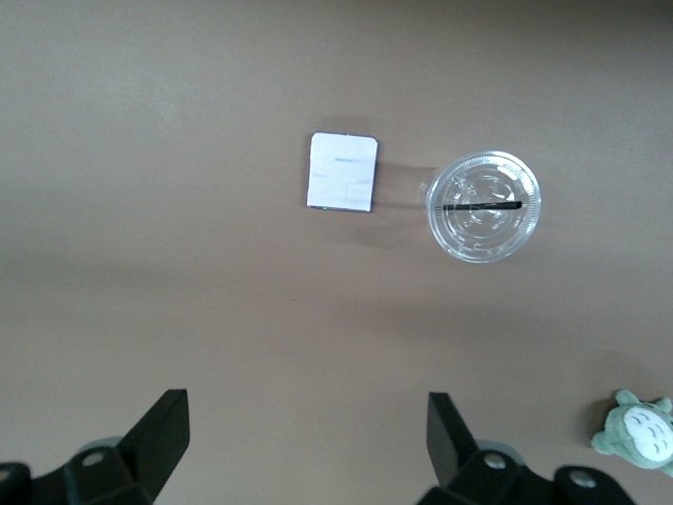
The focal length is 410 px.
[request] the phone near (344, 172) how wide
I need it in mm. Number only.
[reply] 77
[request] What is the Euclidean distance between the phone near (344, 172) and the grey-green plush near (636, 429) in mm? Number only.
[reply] 484
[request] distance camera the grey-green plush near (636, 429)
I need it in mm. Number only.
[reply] 505
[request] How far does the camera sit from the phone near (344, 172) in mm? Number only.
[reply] 468
